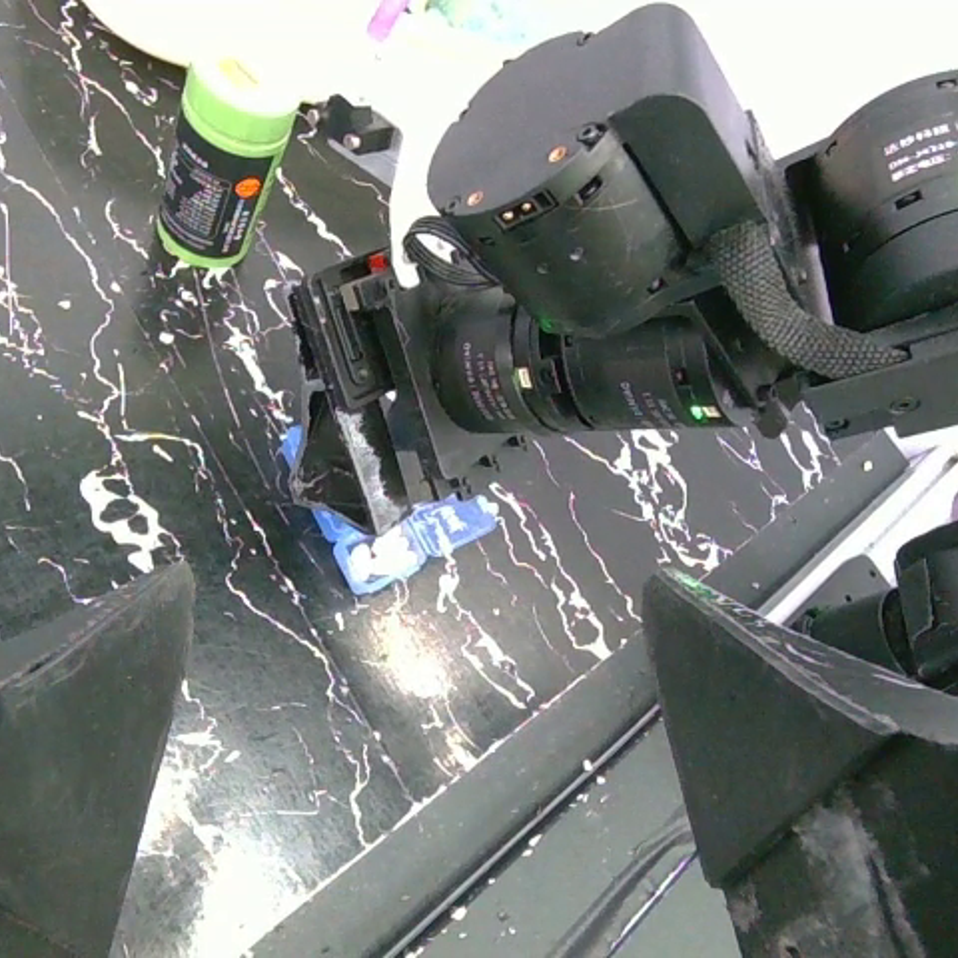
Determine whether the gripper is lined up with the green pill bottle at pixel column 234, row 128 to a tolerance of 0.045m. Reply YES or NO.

NO

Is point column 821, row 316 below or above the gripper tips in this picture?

above

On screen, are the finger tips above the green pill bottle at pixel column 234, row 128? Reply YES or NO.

NO

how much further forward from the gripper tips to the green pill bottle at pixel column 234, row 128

0.254m

